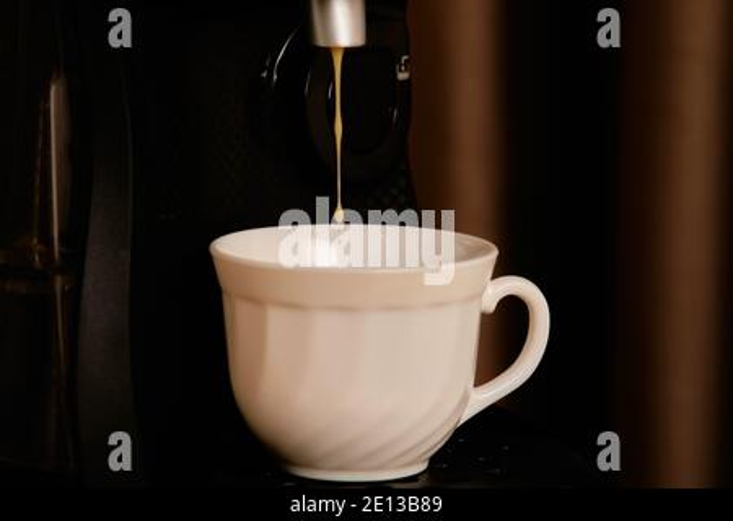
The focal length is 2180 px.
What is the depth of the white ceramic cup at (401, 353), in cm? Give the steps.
Edges: (226, 349), (546, 349)
Physical size ~ 9.3 cm
Apparent size = 546 - 226 = 320 px
Distance = focal length * physical size / apparent size = 2180 * 9.3 / 320 = 63.4 cm
